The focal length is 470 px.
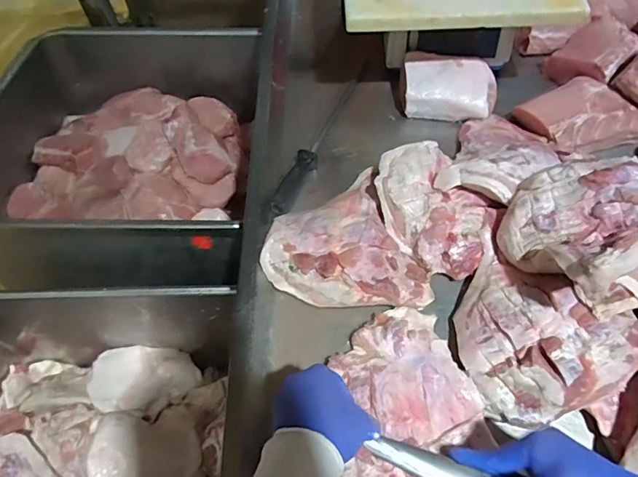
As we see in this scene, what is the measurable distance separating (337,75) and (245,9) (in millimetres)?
1668

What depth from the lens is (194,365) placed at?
1099 mm

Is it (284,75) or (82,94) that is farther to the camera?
(82,94)

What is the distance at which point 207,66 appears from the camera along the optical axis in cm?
135.1

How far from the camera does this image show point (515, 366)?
1.728ft

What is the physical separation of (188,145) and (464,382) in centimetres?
81.9

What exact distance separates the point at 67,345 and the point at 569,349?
40.57 inches

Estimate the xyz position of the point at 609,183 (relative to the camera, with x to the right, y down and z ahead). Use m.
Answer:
(0.346, -0.065, 0.554)

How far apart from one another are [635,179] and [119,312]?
2.769ft

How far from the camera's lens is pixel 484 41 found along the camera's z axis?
33.93 inches

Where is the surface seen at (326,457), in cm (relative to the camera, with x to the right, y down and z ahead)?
(0.6, 17.7, 37.6)

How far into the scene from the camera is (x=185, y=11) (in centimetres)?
230.7

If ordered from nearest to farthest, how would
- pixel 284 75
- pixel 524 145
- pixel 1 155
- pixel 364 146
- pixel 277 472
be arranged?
pixel 277 472 < pixel 524 145 < pixel 364 146 < pixel 284 75 < pixel 1 155

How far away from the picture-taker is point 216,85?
1379 millimetres

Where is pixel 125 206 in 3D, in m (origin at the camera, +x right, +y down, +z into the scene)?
(-0.459, -0.077, 1.105)

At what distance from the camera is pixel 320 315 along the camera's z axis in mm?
637

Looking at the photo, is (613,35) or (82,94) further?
(82,94)

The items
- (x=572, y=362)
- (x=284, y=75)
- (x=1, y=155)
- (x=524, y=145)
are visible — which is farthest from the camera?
(x=1, y=155)

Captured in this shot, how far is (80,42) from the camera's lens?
1257mm

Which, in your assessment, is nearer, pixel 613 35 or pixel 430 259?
pixel 430 259

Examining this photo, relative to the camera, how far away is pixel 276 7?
100.7 centimetres

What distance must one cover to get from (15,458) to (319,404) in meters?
0.736

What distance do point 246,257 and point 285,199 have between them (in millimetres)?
111
